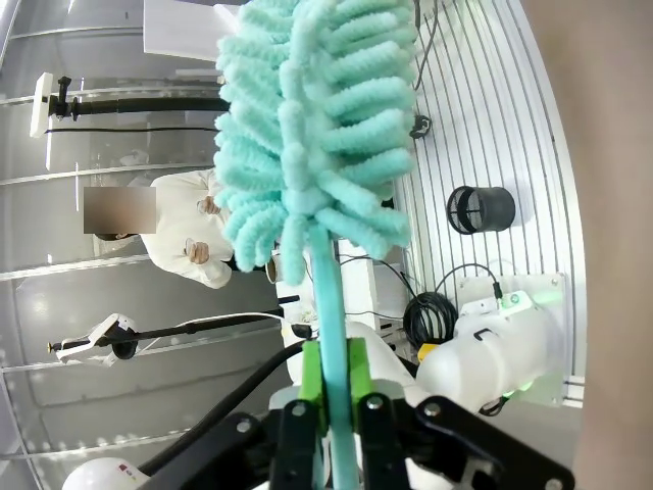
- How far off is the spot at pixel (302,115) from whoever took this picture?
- 10.0 cm
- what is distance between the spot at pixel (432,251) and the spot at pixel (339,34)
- 61.7 cm
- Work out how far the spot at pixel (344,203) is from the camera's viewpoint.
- 10.9 cm
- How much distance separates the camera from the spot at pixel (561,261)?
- 42.9 cm
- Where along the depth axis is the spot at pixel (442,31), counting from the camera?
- 57.0 cm
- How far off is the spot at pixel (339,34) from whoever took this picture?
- 10.2 cm
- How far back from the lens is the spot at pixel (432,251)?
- 67.9 cm
